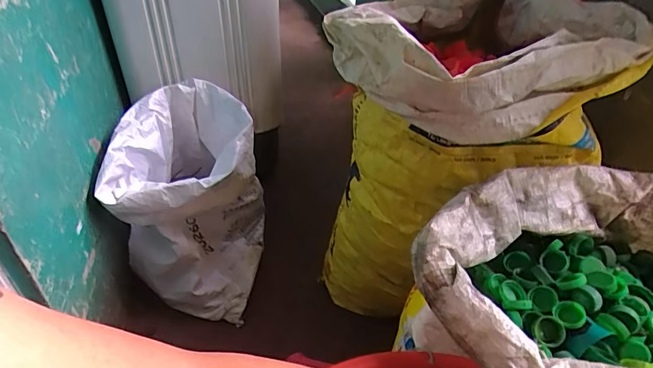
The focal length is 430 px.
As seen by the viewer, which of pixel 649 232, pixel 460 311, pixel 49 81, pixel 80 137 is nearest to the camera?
pixel 460 311

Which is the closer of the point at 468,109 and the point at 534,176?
the point at 468,109

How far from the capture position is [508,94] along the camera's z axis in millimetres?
410

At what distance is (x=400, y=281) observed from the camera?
737 millimetres

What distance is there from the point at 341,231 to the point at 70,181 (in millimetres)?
461

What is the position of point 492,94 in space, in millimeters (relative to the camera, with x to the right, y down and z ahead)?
(156, -85, 402)

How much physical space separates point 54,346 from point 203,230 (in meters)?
0.74

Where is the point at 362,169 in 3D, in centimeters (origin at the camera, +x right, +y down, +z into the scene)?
(6.1, -2.4, 71.2)

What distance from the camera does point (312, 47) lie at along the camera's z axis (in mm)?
1944

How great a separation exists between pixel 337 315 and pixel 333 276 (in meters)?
0.09

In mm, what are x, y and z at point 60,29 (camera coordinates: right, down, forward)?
(-397, -230, 636)

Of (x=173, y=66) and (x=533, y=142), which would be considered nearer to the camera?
(x=533, y=142)

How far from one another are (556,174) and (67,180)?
0.68 metres

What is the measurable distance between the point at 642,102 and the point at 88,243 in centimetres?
89.5

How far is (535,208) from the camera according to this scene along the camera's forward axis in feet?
1.66

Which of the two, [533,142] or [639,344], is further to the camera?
[533,142]

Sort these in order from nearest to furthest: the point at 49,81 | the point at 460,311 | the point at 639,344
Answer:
the point at 460,311 → the point at 639,344 → the point at 49,81

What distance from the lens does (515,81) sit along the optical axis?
0.40 metres

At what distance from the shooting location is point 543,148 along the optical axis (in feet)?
1.73

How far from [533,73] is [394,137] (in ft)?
0.75

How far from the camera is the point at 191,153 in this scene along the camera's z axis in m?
0.97

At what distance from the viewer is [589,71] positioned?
424 millimetres

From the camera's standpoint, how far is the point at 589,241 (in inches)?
20.74
